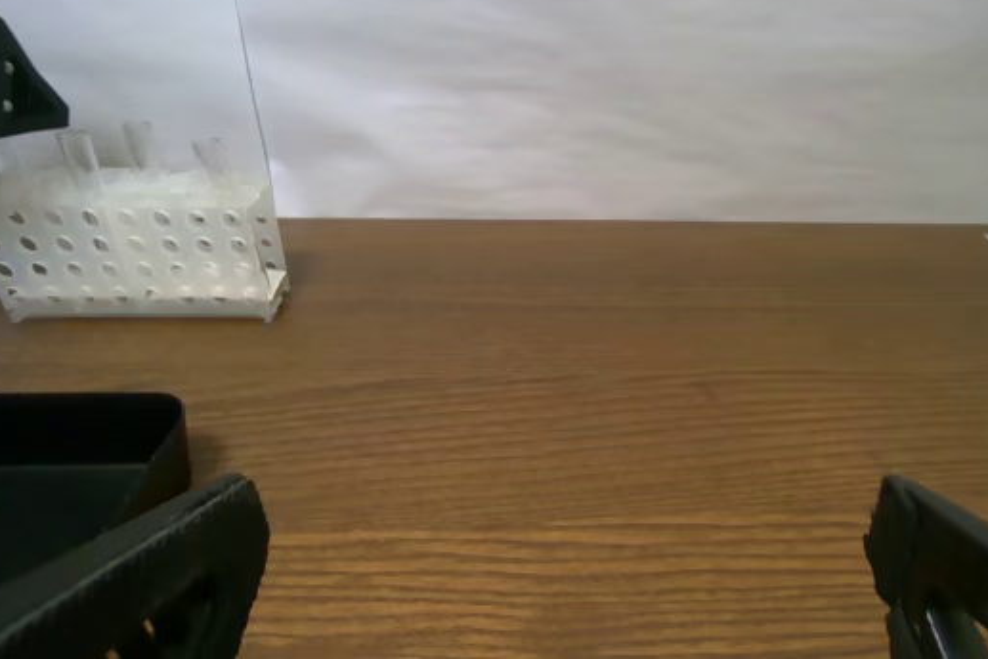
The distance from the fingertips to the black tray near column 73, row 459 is 0.34 metres.
